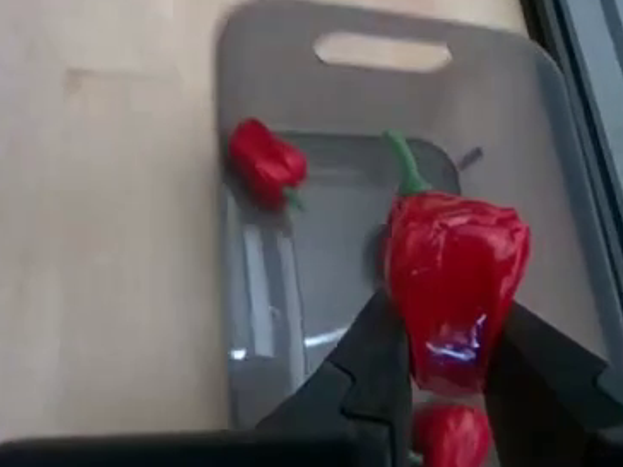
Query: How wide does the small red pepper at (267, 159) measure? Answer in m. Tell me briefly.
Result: The span of the small red pepper at (267, 159) from edge to edge is 0.032 m.
